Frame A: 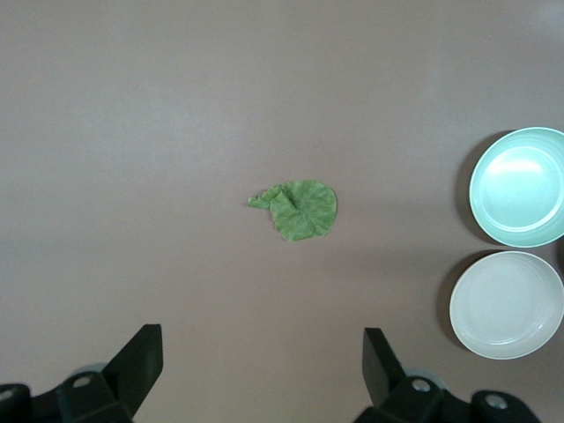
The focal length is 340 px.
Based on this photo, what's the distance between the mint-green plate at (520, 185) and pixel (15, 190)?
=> 87 cm
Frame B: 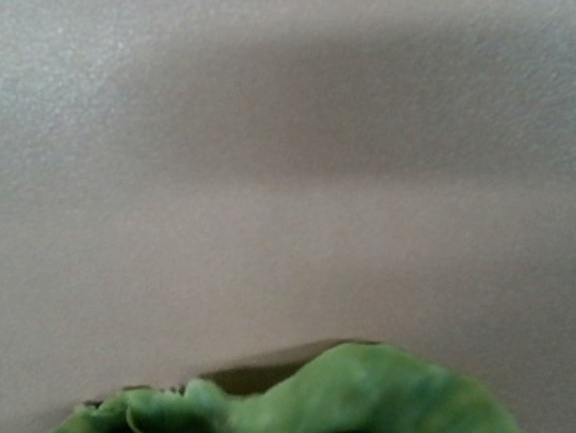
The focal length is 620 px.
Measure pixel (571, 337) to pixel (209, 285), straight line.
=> 9 cm
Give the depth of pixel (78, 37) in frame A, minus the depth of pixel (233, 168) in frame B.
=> 42 cm
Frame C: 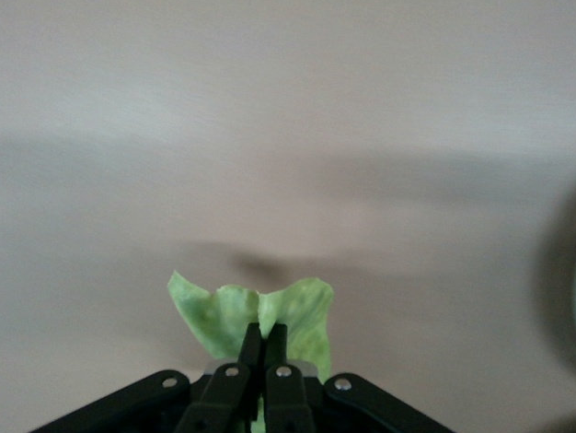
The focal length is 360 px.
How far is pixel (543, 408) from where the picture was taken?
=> 26 cm
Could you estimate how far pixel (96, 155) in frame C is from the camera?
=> 24 cm
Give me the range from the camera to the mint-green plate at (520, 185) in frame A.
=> 57 cm
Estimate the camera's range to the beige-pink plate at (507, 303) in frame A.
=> 60 cm
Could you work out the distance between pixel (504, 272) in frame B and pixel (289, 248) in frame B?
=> 5 cm
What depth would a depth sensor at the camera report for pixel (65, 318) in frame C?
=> 26 cm
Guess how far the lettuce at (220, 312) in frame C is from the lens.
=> 16 cm
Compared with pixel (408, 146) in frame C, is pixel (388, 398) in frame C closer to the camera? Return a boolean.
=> true
